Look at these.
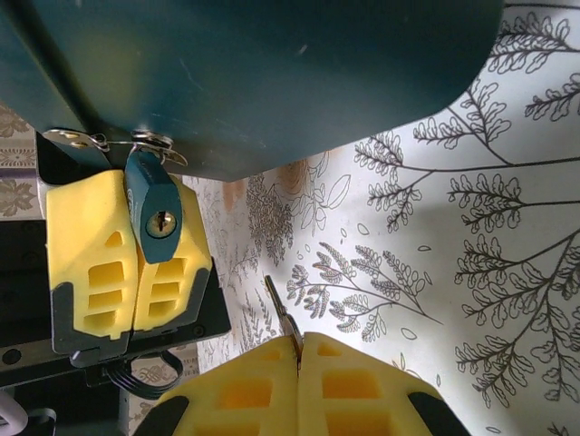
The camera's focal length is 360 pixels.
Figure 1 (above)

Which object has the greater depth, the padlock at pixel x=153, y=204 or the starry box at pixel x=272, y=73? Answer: the padlock
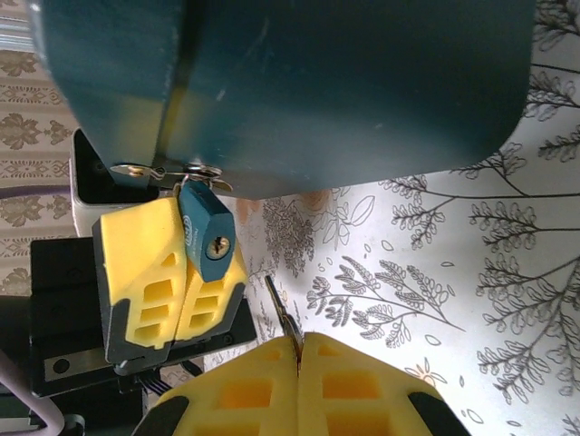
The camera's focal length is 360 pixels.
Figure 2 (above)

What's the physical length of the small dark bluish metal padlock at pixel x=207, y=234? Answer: 32 mm
